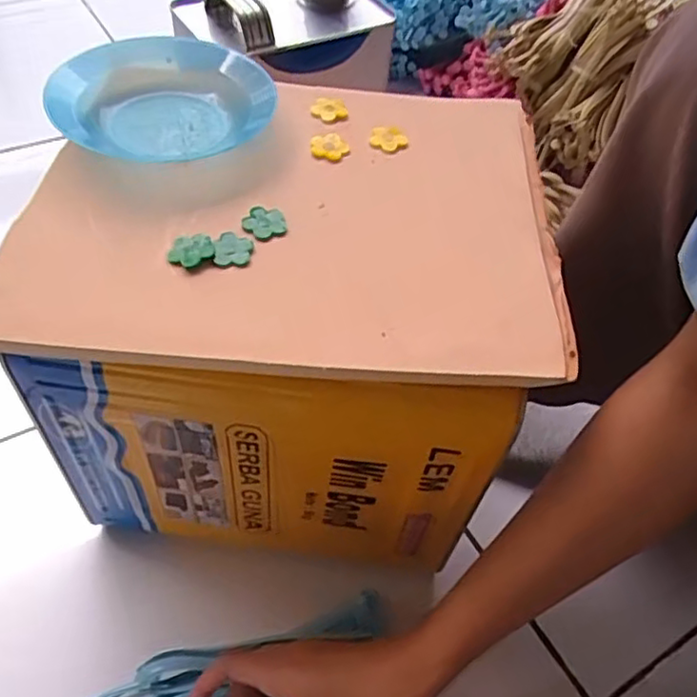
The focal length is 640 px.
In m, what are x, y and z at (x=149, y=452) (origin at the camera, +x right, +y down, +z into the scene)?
(-0.116, 0.061, 0.371)

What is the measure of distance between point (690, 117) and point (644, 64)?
1.83 inches

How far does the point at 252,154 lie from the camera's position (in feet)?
1.170

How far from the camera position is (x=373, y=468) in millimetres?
357

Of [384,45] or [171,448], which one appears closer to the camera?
[171,448]

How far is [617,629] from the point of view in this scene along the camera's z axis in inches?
18.70

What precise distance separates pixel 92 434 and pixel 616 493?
28.1 centimetres

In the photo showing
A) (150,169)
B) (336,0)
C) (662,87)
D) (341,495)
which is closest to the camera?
(662,87)

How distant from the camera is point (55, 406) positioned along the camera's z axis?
340 mm

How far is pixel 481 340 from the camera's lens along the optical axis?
1.013 feet

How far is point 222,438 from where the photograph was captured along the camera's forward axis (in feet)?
1.141

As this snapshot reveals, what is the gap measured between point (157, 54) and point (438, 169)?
0.189 meters

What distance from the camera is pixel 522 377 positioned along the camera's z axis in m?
0.292

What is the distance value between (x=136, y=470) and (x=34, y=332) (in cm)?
13.5

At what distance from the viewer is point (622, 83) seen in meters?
0.700

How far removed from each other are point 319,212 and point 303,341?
9.3cm

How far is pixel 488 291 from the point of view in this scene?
1.090 feet

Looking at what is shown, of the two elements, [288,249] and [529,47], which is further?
[529,47]

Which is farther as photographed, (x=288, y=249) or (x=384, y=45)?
(x=384, y=45)

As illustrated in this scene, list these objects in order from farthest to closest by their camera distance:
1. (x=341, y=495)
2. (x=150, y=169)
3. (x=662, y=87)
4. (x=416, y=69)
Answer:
1. (x=416, y=69)
2. (x=341, y=495)
3. (x=150, y=169)
4. (x=662, y=87)

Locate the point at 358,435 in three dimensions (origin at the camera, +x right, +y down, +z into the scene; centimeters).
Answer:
(0.5, 4.5, 33.3)

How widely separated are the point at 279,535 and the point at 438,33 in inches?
26.28

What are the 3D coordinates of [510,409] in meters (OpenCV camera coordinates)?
(0.080, 0.030, 0.315)
